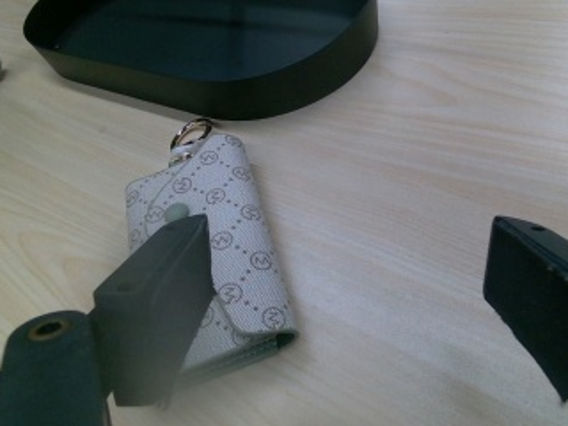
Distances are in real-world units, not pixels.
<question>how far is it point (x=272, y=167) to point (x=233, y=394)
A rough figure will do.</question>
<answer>0.11 meters</answer>
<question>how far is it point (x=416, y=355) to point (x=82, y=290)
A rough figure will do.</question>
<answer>0.16 meters</answer>
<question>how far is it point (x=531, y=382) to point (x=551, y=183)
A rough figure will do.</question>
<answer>0.08 meters</answer>
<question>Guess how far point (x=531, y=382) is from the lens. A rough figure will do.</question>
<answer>0.12 meters</answer>
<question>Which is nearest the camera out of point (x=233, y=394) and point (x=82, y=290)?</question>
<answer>point (x=233, y=394)</answer>
